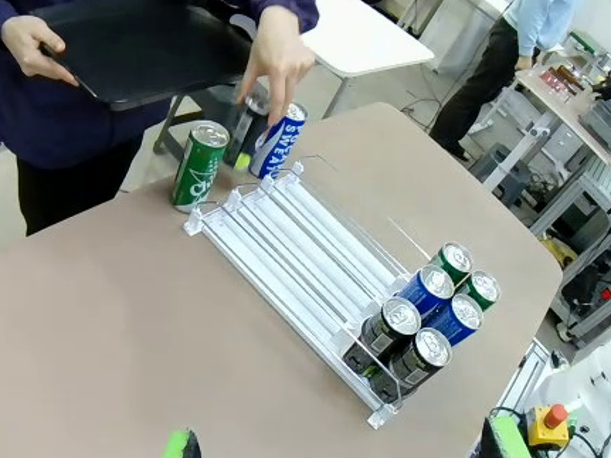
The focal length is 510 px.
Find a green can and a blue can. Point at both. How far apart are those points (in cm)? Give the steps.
Green can: pixel (207, 142), depth ≈ 62.4 cm
Blue can: pixel (431, 288), depth ≈ 61.5 cm
Offset across the image ≈ 33.4 cm
Depth offset = 62.4 − 61.5 = 0.9 cm
Distance = √(offset across the image² + depth offset²) = √(33.4² + 0.9²) = 33.4 cm
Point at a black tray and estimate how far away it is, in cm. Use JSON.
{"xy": [138, 50], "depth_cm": 60.2}
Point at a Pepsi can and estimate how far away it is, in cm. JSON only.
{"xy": [277, 143], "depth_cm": 76.3}
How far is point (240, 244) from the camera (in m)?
0.715
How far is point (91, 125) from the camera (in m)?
0.800
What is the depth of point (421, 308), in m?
0.635
